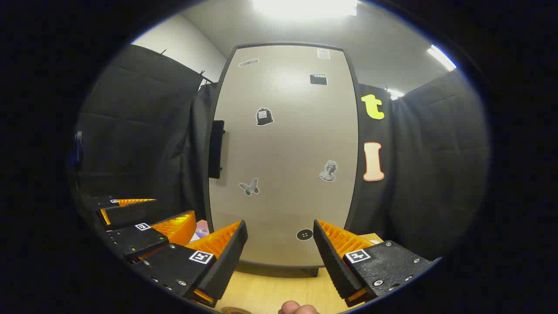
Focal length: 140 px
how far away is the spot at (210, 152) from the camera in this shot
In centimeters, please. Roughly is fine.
About 29 cm.
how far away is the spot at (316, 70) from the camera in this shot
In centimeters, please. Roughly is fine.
About 30 cm.
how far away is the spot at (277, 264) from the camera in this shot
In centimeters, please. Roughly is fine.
About 32 cm.
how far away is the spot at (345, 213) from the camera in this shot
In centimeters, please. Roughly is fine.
About 30 cm.
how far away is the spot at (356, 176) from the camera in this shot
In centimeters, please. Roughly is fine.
About 29 cm.
